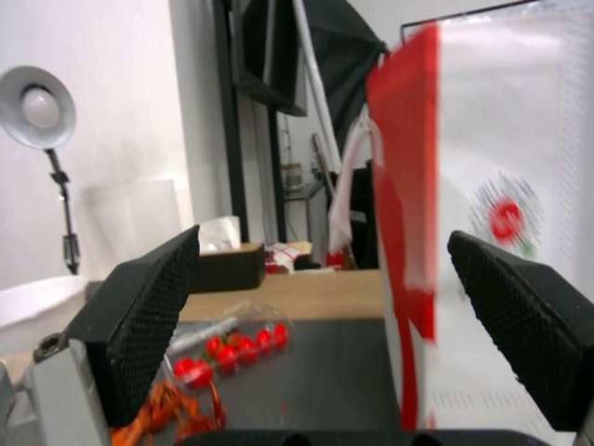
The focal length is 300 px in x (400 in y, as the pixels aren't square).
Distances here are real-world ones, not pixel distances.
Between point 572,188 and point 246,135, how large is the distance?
42.37 inches

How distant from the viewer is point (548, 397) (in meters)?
0.07

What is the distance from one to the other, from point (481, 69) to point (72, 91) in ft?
3.56

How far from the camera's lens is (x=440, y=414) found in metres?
0.21

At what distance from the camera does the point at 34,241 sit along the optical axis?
3.310 feet

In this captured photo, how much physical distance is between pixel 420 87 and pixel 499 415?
177 millimetres

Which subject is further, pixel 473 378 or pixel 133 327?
pixel 473 378

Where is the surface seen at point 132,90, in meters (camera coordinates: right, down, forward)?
(-0.471, -0.287, 0.852)

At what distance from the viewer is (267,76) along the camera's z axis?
3.098 feet

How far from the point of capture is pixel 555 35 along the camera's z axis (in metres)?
0.18

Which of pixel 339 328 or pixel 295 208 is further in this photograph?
pixel 295 208

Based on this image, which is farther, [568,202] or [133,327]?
[568,202]

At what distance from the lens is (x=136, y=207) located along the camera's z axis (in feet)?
2.87

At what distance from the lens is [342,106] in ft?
4.31

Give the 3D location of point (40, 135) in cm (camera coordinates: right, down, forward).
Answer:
(-53.1, -13.9, 61.5)

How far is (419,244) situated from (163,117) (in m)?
0.82

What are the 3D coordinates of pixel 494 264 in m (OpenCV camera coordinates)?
(0.061, 0.009, 0.093)

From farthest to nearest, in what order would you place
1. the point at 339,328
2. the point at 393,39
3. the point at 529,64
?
the point at 393,39
the point at 339,328
the point at 529,64

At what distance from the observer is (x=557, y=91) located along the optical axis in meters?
0.18

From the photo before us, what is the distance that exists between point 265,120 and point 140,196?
0.69 m

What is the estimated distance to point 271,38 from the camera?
1.00 metres

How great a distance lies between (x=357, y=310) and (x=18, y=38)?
1.14m

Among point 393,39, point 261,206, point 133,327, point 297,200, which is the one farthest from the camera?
point 393,39
